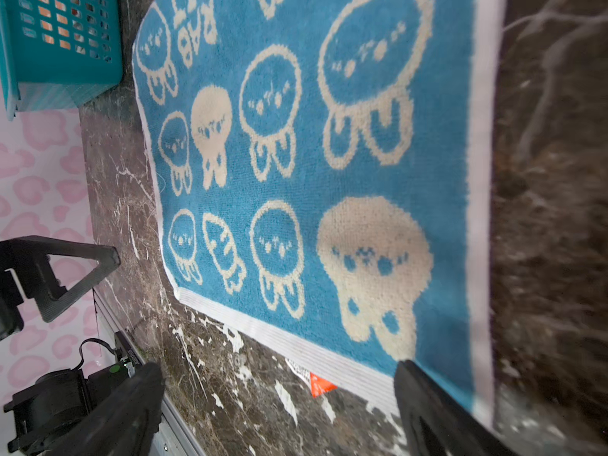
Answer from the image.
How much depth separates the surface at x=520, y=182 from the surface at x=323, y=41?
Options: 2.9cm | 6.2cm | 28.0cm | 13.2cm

2.9cm

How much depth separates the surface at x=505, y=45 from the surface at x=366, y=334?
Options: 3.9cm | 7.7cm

3.9cm

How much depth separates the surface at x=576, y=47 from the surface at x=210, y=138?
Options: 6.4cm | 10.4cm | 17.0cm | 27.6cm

10.4cm

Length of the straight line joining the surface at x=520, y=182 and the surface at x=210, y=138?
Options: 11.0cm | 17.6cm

17.6cm

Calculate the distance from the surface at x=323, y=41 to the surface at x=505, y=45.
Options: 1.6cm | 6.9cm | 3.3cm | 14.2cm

6.9cm

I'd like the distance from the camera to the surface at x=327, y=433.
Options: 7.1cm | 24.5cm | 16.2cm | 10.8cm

16.2cm

